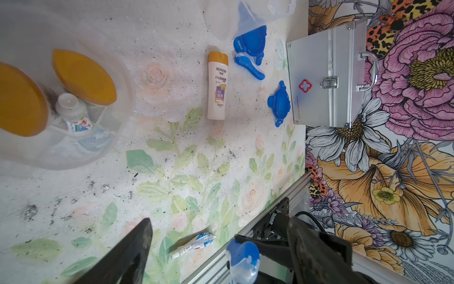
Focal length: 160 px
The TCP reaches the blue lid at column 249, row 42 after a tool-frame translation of 6.5 cm right, 10.5 cm up and 36.0 cm forward.
